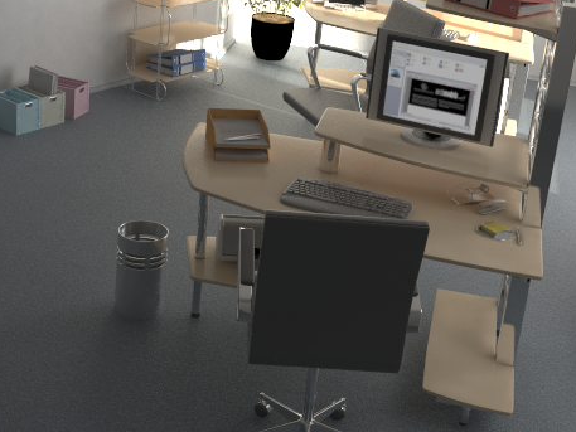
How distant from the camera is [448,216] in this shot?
13.7 ft

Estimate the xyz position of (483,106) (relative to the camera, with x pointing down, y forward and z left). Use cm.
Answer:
(-42, 427, -75)

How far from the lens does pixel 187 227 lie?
5582mm

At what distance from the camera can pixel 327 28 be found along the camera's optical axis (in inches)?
347

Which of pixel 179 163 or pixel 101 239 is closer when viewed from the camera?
pixel 101 239

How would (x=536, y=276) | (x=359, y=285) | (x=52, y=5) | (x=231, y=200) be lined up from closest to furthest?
(x=359, y=285)
(x=536, y=276)
(x=231, y=200)
(x=52, y=5)

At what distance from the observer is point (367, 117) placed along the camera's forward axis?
449 cm

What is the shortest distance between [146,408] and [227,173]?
0.94m

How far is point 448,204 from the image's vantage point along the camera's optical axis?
14.0 ft

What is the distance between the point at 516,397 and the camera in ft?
14.6

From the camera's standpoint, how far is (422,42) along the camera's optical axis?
427 centimetres

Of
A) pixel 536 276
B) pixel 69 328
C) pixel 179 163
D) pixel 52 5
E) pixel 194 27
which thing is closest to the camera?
pixel 536 276

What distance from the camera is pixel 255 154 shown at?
4.49 m

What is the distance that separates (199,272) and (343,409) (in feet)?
2.72

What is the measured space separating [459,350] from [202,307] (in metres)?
1.12

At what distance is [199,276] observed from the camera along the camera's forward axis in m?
4.51

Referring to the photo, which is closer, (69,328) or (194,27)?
(69,328)

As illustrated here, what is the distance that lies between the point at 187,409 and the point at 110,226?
5.21 ft

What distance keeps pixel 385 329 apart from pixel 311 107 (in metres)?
2.44

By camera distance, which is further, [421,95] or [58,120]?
[58,120]

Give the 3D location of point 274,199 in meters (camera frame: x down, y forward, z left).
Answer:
(-0.06, 4.16, 0.05)

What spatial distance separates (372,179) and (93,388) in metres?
1.34

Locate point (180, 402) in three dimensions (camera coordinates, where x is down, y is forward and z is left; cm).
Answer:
(69, 419, 40)
